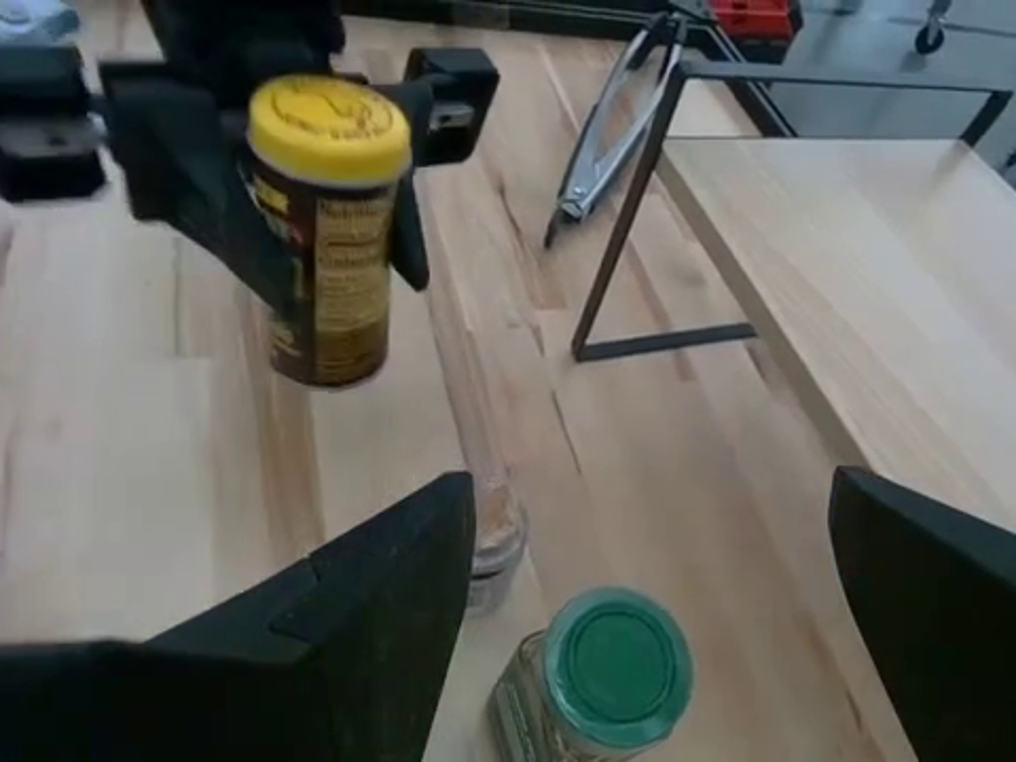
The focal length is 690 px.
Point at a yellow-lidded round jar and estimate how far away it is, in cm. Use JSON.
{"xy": [329, 130], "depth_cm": 21.5}
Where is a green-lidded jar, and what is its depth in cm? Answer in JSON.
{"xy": [591, 691], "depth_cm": 18.9}
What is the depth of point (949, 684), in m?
0.078
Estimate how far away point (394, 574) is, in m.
0.073
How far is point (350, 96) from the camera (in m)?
0.232
